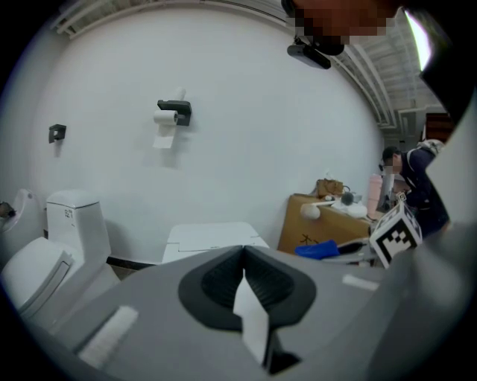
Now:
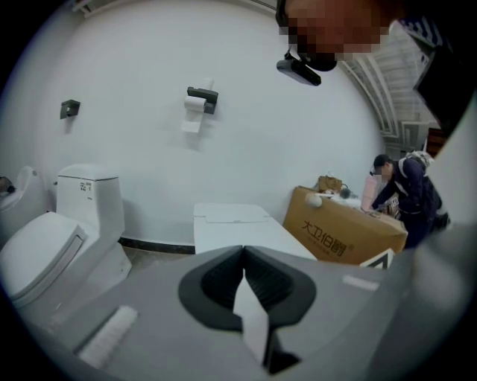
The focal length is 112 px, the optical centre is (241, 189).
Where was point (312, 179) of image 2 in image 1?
[309, 185]
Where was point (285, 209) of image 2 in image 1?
[281, 221]
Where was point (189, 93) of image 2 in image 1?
[161, 107]
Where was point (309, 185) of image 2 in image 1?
[306, 191]
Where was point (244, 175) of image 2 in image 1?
[228, 189]
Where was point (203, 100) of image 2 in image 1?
[173, 113]
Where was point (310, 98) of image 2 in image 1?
[298, 96]
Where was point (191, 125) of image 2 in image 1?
[164, 140]
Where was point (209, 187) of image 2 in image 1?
[191, 205]
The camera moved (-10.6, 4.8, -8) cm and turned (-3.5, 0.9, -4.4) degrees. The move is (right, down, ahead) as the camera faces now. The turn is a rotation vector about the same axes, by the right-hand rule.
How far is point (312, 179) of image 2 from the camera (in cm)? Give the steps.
In image 1: (309, 185)
Lens distortion: too large to triangulate
Depth by eye ≈ 97.5 cm
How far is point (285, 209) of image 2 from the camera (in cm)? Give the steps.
In image 1: (281, 221)
Lens distortion: small
Corrected for the turn = (281, 221) rotated by (3.5, -0.9, 4.4) degrees = (276, 216)
Shift in x = 276 - 285 = -9 px, too small to triangulate
Depth by eye ≈ 95.4 cm
